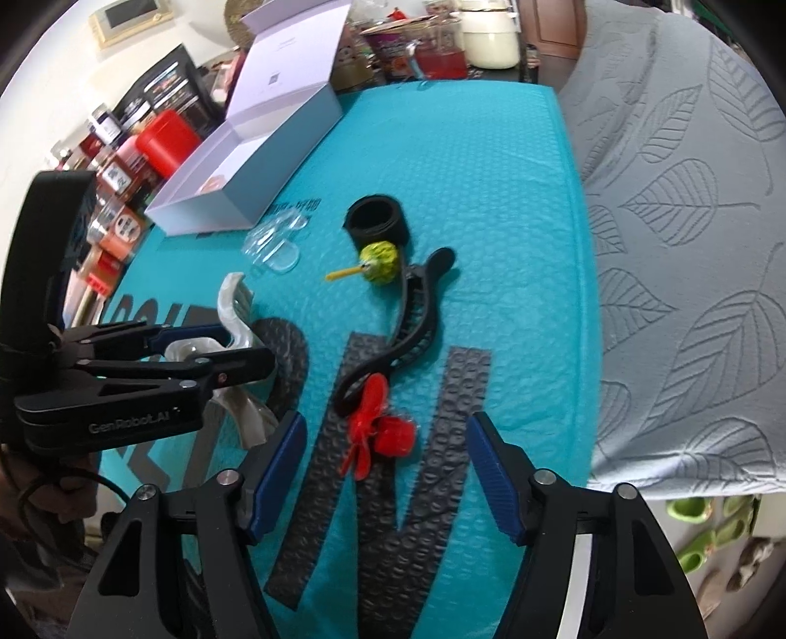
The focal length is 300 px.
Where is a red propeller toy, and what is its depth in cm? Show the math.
Pixel: (394, 433)
Opposite edges: (348, 423), (415, 434)
Span in the image = √((415 - 348)² + (434 - 423)²) = 68 px
True span ≈ 3.4 cm
Depth = focal length × true span / span in the image = 300 × 3.4 / 68 = 15.0 cm
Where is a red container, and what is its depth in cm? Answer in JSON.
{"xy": [167, 140], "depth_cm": 34.6}
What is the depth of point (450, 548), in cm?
11.5
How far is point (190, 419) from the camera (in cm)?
9.5
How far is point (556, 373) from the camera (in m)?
0.137
